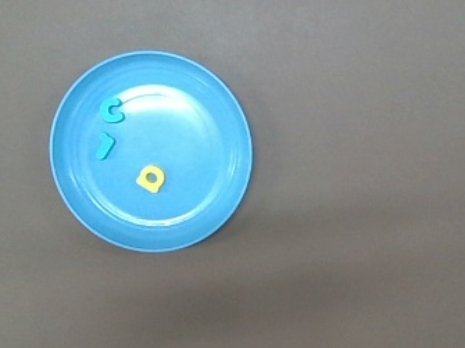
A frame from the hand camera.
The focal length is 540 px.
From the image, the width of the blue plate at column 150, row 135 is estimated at 197 millimetres.
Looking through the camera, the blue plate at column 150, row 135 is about 544 millimetres away.
